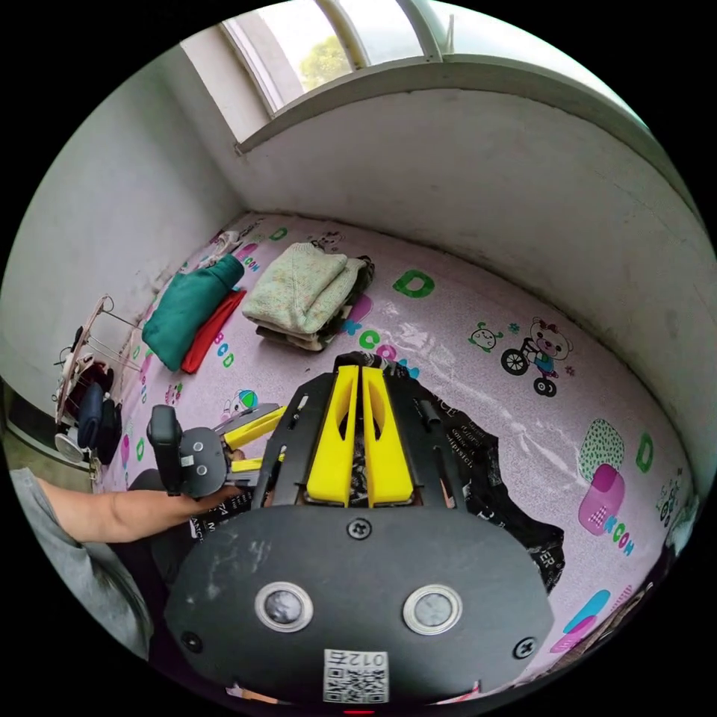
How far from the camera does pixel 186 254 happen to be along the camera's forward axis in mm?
1119

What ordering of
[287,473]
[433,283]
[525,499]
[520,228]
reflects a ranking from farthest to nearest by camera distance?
[433,283] > [520,228] > [525,499] > [287,473]

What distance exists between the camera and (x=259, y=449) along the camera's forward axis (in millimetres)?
400

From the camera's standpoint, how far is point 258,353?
0.522 metres

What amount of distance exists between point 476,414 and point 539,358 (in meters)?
0.189

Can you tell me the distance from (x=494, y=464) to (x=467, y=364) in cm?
18.8

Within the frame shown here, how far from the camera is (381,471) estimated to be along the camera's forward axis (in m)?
0.065

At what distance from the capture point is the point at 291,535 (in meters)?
0.041

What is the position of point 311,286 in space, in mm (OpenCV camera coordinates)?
(-94, -160, 405)

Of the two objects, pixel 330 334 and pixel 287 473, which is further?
pixel 330 334

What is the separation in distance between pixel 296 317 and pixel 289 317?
2.1cm

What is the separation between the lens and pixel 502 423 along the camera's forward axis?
1.009ft

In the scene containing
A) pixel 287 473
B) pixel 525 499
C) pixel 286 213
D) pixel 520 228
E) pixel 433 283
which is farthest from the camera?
pixel 286 213

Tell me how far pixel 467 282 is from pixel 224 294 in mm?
746

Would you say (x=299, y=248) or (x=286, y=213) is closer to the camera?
(x=299, y=248)

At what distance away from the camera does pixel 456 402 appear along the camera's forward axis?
34.7cm

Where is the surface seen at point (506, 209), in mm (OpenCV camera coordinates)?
(310, -322, 294)

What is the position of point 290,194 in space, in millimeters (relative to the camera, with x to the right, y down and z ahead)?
(-297, -755, 721)

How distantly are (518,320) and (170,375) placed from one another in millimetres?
1112

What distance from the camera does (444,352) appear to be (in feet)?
1.293

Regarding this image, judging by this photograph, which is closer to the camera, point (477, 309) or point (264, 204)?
point (477, 309)

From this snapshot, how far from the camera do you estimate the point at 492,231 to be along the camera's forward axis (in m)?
0.365

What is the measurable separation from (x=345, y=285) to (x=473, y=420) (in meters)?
0.362
